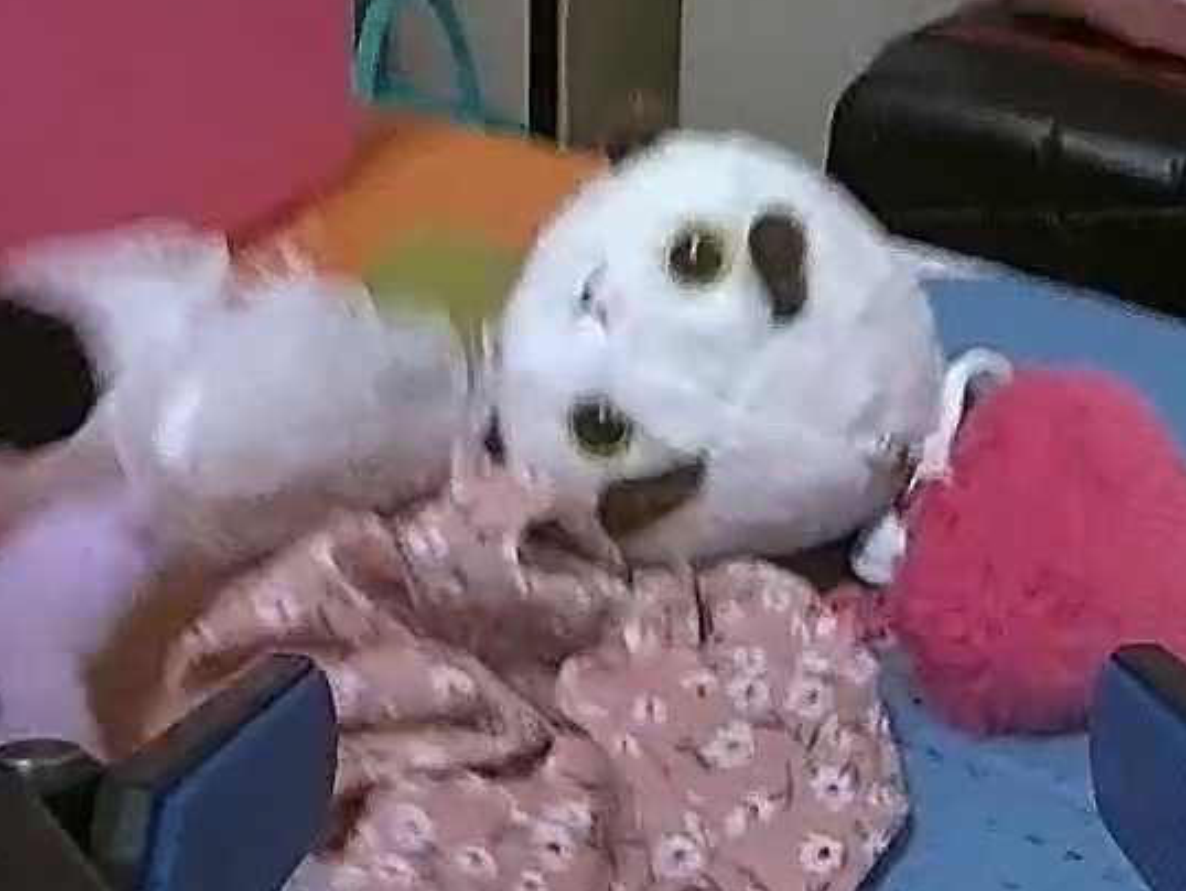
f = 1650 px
<question>Where in the image can you see a pink pom-pom? Answer in JSON.</question>
<answer>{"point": [1063, 550]}</answer>
<question>Locate the white plush cat and estimate the distance from the camera (inches). Answer in JSON.</question>
<answer>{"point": [710, 351], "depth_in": 10.4}</answer>
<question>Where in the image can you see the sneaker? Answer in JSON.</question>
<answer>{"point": null}</answer>
